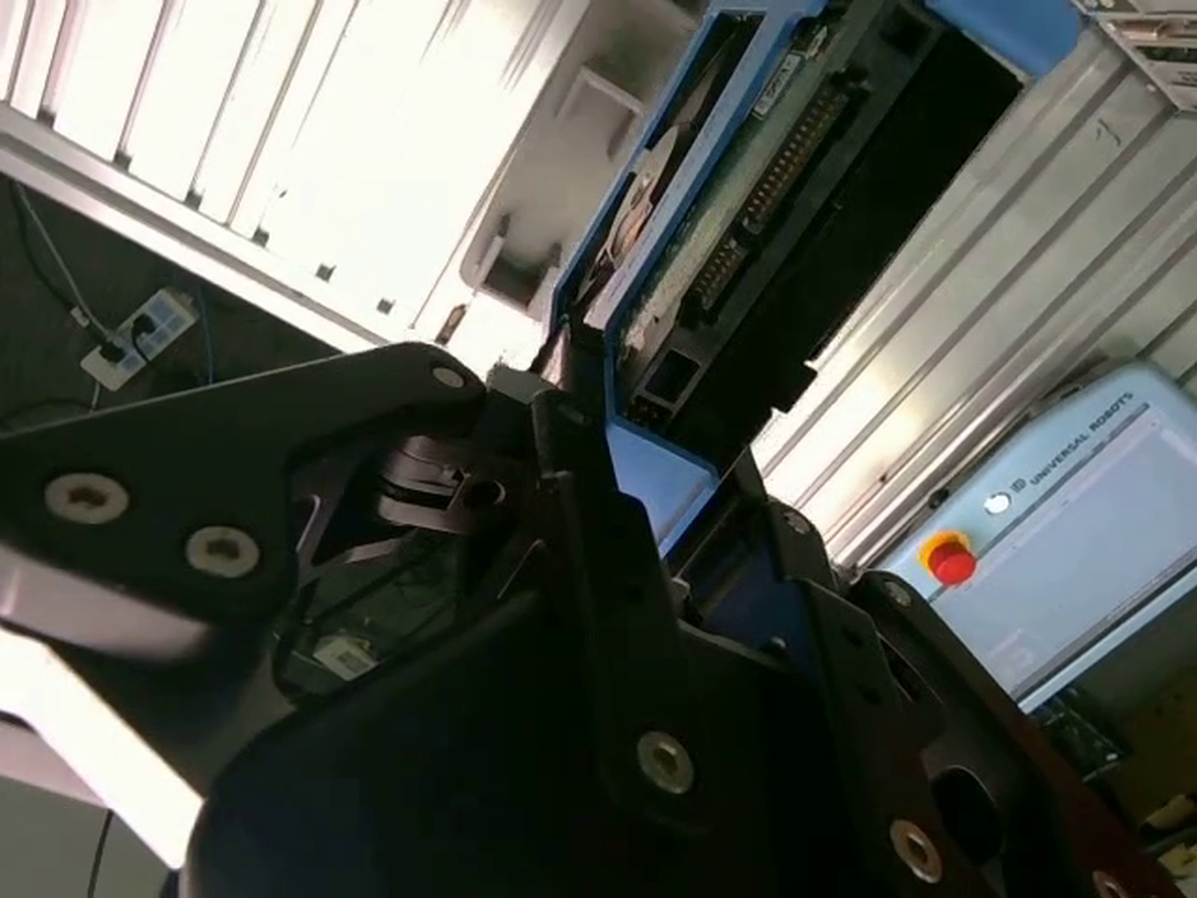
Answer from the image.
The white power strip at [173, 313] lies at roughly 50.8 inches from the camera.
